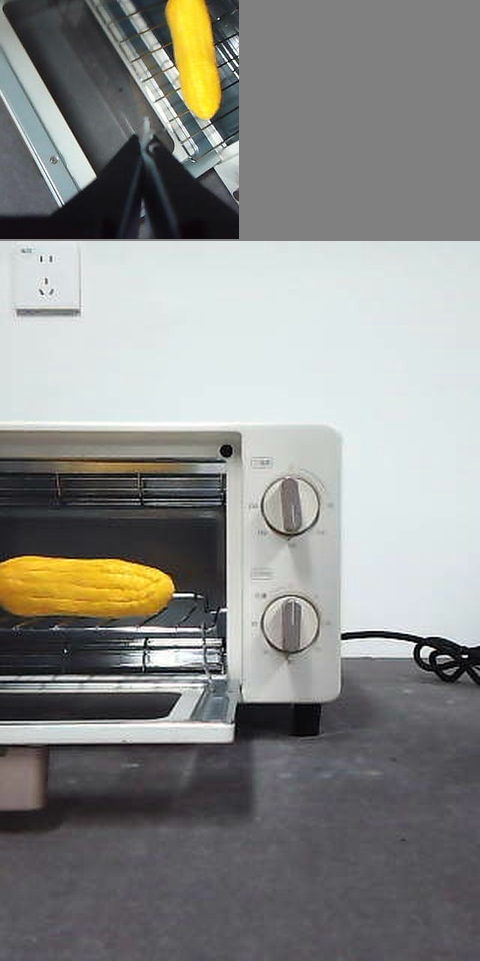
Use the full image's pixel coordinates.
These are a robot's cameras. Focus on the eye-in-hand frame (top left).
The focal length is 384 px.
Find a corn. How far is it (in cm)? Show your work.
Pixel: (194, 53)
Opposite edges: (174, 59), (215, 51)
Apparent size = sqrt((215 - 174)**2 + (59 - 51)**2) = 42 px
True size ~ 4.1 cm
Distance = focal length * true size / apparent size = 384 * 4.1 / 42 = 37.5 cm
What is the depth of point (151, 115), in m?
0.445
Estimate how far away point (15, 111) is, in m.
0.370
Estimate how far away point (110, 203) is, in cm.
8.4
